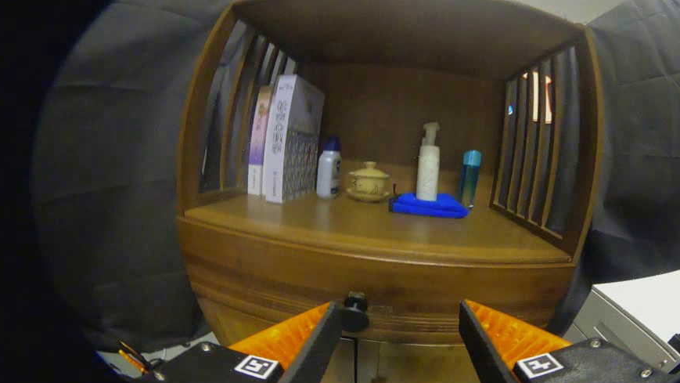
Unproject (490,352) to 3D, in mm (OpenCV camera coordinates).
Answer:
(56, 76, 71)

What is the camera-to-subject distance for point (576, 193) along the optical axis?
22.2 cm

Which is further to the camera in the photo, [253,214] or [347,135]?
[347,135]

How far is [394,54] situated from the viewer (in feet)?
1.565

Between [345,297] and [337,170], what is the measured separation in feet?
0.979

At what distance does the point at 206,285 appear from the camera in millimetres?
325

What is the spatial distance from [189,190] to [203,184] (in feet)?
0.159

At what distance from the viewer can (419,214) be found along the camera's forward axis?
1.365 ft

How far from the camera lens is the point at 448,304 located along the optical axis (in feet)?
0.803

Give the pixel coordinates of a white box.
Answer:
(655, 320)

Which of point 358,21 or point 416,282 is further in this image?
point 358,21

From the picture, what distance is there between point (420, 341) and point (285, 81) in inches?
19.46

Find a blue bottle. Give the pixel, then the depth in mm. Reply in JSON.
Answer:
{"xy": [469, 178], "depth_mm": 463}

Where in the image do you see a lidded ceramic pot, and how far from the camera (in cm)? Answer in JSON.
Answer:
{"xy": [368, 182], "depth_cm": 48.2}

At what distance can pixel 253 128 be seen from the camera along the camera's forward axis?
46.5 centimetres

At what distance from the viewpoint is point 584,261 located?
66.0 centimetres

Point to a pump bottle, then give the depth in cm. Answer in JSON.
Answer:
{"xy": [428, 164], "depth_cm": 48.7}

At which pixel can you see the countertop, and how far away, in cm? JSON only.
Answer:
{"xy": [376, 225], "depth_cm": 34.7}

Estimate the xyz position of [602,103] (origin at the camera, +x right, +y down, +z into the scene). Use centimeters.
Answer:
(31.2, -13.5, 16.9)

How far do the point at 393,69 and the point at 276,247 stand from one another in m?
0.531

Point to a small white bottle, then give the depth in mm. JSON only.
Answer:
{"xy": [328, 168], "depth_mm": 484}

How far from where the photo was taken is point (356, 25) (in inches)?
14.23

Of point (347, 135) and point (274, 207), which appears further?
point (347, 135)
